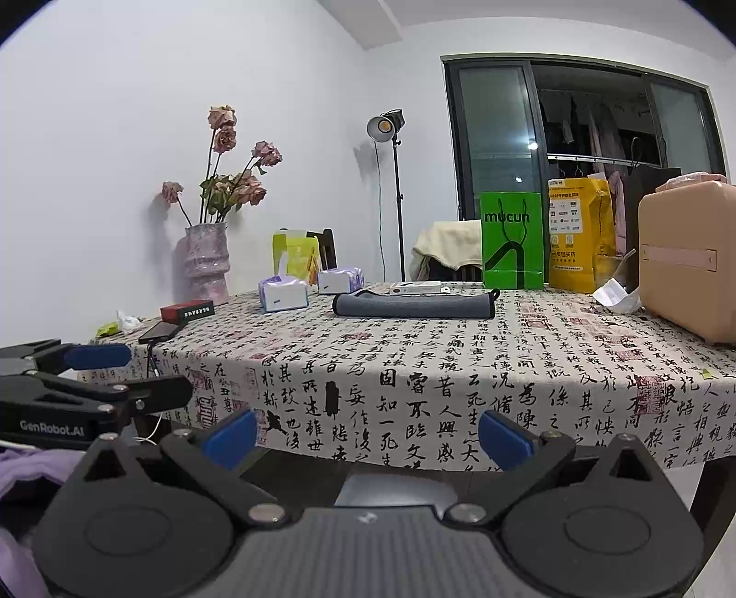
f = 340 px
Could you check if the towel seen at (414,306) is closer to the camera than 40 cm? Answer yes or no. No
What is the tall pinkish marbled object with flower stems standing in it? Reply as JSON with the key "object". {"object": "vase"}
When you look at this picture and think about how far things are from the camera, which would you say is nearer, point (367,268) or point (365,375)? point (365,375)
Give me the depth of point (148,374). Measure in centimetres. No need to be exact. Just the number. 52
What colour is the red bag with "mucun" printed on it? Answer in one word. Green
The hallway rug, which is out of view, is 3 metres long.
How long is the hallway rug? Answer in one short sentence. The hallway rug is 3 metres long.
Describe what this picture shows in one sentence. A table covered with a cloth of Chinese calligraphy holds flowers in a vase, tissue packs, a rolled grey item, bags and a peach-coloured case, with black gripper parts in the foreground.
